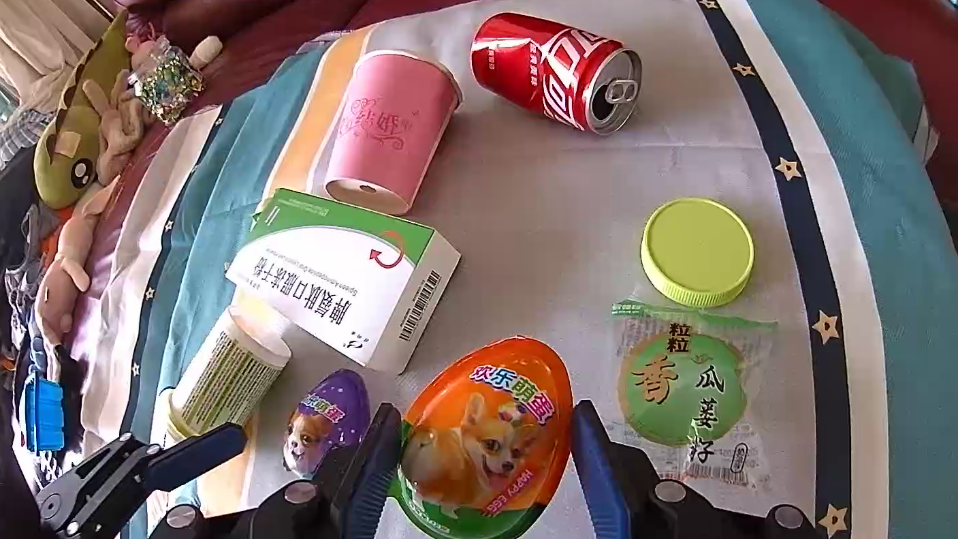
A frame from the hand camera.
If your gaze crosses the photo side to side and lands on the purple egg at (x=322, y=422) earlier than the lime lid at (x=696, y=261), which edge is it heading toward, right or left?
Right.
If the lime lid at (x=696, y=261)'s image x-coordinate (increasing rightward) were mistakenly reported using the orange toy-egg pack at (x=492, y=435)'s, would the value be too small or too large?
Too small.
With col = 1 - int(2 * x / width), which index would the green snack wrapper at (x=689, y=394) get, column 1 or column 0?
Column 0.
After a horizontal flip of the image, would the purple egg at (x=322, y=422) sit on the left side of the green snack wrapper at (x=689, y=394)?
No.
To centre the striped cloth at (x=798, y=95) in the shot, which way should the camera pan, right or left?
Right.
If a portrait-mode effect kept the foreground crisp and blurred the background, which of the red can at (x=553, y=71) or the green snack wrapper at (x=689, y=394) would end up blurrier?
The red can.
